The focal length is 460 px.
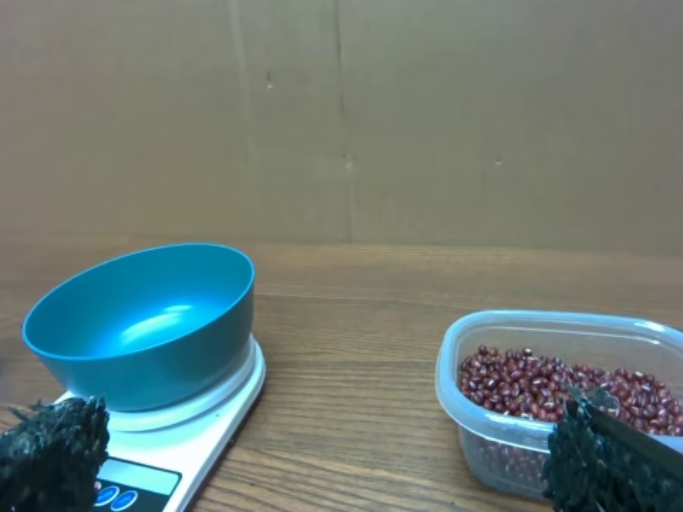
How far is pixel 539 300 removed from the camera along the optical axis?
0.49m

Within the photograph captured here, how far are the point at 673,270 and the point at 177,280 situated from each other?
537mm

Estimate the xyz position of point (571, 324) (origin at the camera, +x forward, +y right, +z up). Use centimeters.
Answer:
(32.3, 16.0, -4.8)

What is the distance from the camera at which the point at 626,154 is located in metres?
0.53

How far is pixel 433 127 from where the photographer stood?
573 millimetres

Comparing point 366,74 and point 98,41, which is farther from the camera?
point 98,41

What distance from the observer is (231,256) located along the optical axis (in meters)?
0.40

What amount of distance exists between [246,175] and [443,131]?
0.931 ft

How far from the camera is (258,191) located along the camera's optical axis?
0.68 metres

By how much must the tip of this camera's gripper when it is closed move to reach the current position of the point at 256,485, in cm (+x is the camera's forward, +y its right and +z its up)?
(21.1, -5.5, -11.8)

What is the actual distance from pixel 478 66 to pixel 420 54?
6.9 cm

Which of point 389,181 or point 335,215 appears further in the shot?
point 335,215

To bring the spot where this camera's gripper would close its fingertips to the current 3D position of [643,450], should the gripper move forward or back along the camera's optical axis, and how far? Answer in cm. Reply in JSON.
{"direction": "back", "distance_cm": 2.3}

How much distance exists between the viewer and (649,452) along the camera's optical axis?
0.232 feet

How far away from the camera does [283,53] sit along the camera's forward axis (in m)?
0.58

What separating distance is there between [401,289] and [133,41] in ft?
1.65

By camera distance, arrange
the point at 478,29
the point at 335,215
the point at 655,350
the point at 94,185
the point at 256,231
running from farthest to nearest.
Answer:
the point at 94,185, the point at 256,231, the point at 335,215, the point at 478,29, the point at 655,350

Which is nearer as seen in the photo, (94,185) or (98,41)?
(98,41)

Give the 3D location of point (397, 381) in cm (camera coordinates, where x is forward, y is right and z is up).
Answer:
(38.8, 4.7, -10.5)

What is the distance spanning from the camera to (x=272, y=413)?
0.37 m

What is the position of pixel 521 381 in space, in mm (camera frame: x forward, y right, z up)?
(311, 120, -84)

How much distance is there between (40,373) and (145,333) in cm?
12.8

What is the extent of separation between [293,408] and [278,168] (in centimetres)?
37.9

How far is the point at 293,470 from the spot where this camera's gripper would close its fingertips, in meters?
0.25

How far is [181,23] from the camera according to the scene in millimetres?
604

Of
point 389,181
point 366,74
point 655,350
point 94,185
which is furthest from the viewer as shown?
point 94,185

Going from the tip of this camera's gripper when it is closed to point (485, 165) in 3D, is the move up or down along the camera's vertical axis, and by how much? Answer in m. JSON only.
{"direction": "up", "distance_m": 0.147}
